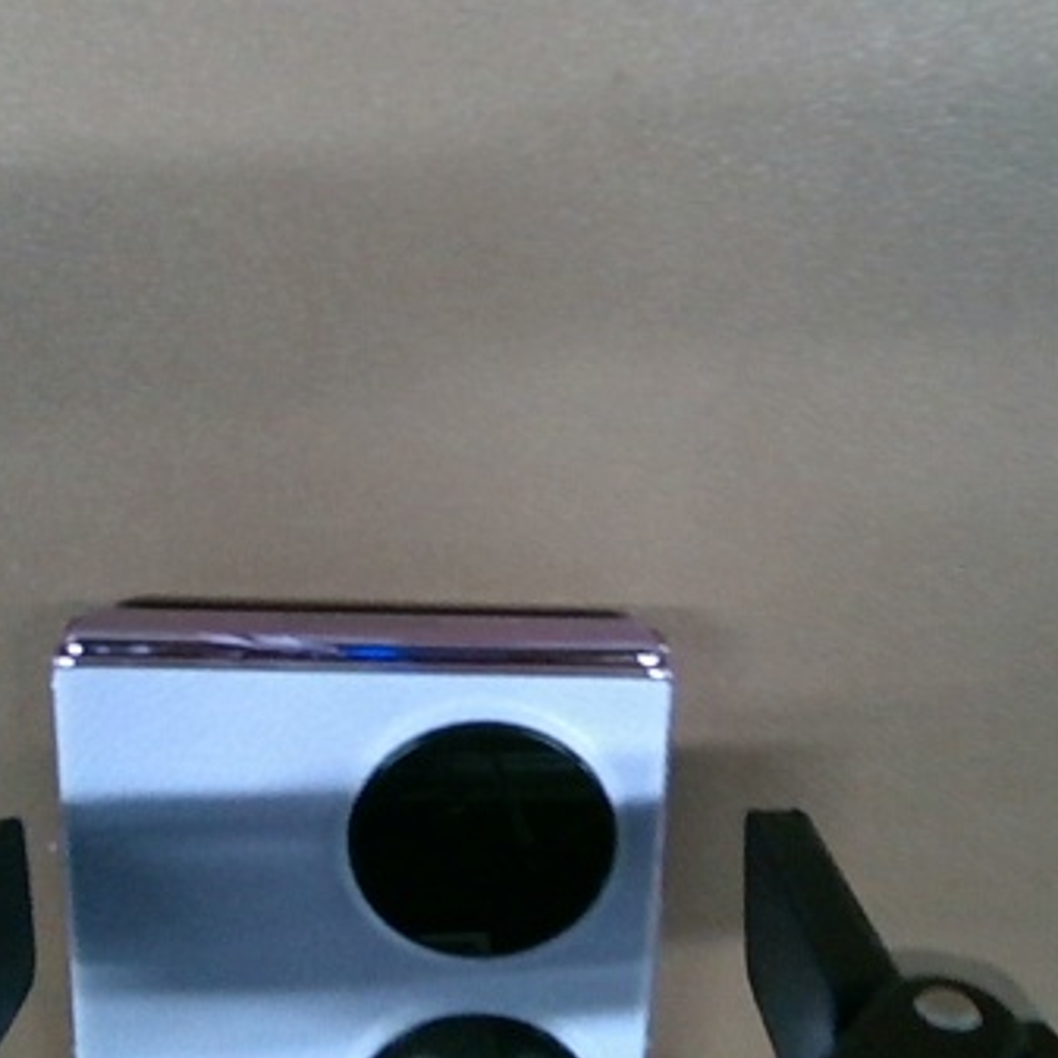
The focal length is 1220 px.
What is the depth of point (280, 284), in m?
0.144
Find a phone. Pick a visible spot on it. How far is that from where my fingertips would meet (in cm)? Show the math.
Where the fingertips would meet: at (389, 836), depth ≈ 16.4 cm
Phone: at (362, 846), depth ≈ 14.2 cm
Forward = object depth - fingertip depth = 14.2 - 16.4 = -2.2 cm
Right of the fingertips ≈ -0.2 cm
Down from the fingertips ≈ -0.7 cm
Total distance = √(forward² + right² + down²) = √((-2.2)² + (-0.2)² + (-0.7)²) = 2.3 cm
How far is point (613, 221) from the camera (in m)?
0.144
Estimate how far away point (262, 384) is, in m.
0.147
